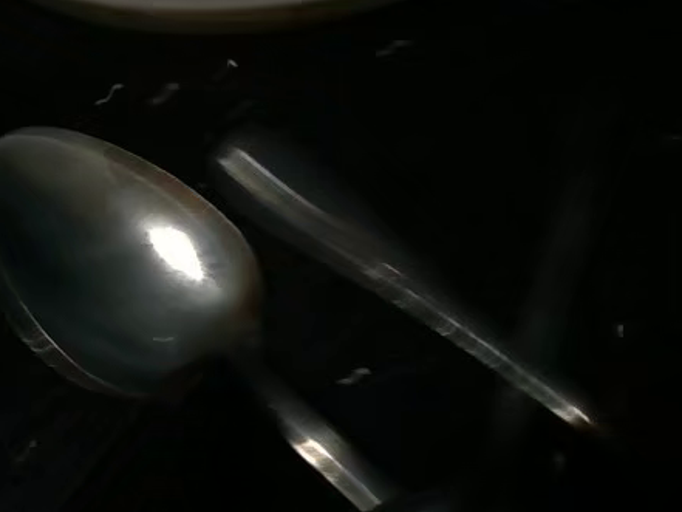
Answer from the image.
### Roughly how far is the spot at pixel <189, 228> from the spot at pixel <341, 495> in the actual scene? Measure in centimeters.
5.2 cm

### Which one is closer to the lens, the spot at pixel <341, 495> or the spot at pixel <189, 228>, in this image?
the spot at pixel <341, 495>

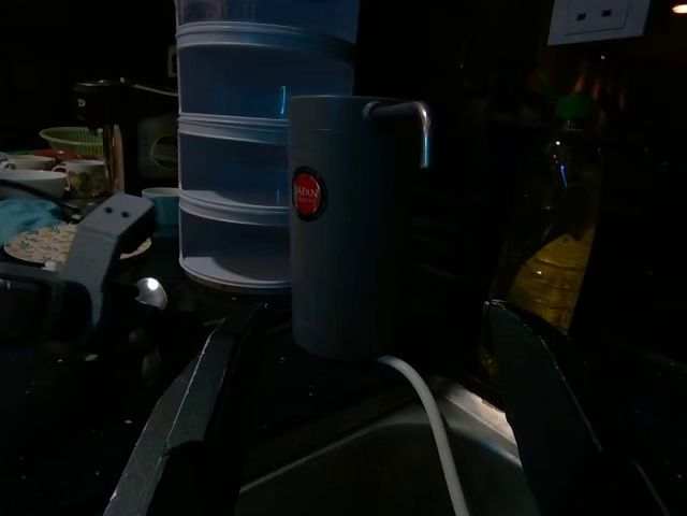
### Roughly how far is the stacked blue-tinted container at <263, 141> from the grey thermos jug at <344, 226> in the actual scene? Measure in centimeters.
19.1 cm

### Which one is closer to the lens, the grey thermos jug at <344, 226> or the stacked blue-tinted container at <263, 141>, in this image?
the grey thermos jug

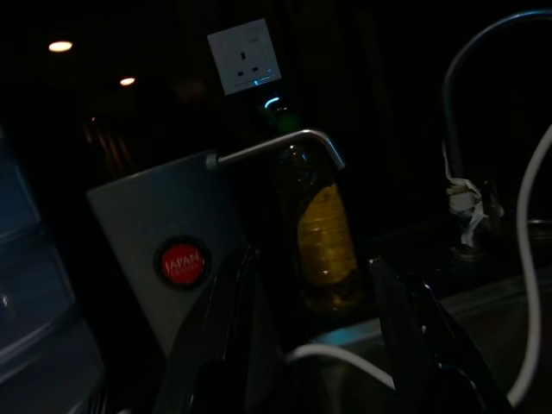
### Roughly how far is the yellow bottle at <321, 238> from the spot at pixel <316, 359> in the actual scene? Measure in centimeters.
14.4 cm

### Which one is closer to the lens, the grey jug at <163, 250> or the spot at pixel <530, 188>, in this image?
the grey jug at <163, 250>

